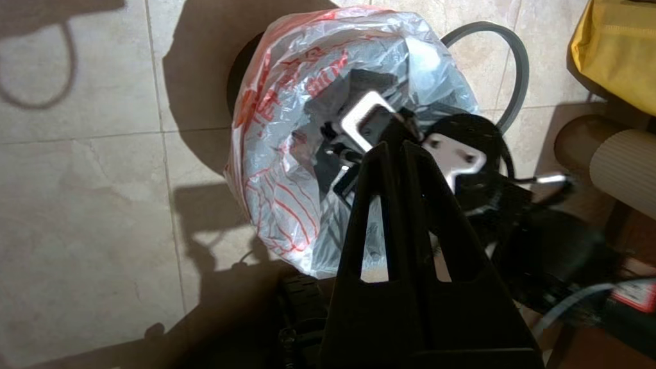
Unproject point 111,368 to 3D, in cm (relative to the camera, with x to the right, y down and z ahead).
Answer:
(-37.7, 32.1, 75.3)

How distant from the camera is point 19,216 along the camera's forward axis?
1.934 ft

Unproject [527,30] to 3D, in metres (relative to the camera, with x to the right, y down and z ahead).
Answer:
(0.370, -0.287, 0.739)

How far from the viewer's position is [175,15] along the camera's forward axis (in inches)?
21.23

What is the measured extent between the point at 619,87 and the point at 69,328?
1.048 meters

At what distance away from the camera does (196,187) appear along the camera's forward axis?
0.658 metres

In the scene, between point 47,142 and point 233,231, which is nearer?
point 47,142

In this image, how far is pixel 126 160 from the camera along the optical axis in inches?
23.73

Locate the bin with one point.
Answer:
(238, 74)

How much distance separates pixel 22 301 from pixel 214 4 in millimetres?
515

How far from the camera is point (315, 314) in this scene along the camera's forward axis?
0.687 meters

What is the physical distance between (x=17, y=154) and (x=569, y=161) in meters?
1.003

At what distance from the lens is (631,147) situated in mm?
776

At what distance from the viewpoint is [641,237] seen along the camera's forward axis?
1053mm

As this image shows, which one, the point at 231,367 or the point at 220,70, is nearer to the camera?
the point at 220,70

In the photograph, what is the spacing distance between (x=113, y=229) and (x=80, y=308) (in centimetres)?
15.1

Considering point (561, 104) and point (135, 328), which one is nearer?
point (135, 328)

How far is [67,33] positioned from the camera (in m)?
0.512
